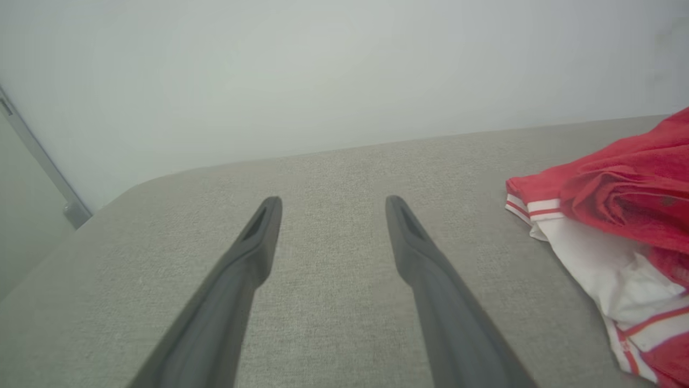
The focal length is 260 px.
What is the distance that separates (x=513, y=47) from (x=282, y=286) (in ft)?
2.017

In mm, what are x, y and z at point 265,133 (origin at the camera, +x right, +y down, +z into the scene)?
(-183, -120, 599)

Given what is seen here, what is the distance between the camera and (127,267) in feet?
0.858

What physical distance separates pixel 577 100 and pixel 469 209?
55.6 centimetres

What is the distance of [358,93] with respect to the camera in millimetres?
559

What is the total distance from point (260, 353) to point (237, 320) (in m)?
0.137

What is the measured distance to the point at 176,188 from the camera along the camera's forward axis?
40.2cm

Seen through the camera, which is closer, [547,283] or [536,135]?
[547,283]

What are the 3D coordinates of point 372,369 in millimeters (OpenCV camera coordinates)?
(17, 116, 163)

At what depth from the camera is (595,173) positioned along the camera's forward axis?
183 millimetres

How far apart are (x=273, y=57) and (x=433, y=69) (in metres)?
0.325

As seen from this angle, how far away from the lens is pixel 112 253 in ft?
0.939

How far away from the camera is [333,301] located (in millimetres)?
202

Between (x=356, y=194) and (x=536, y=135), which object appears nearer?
(x=356, y=194)

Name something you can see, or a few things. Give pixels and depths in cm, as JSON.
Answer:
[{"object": "garment", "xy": [619, 215], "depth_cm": 16.7}]

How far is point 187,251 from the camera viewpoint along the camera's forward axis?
0.878 feet

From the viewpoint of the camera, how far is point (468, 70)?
0.541m

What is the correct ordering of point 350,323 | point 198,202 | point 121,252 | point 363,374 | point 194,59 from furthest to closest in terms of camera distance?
point 194,59 > point 198,202 > point 121,252 > point 350,323 > point 363,374
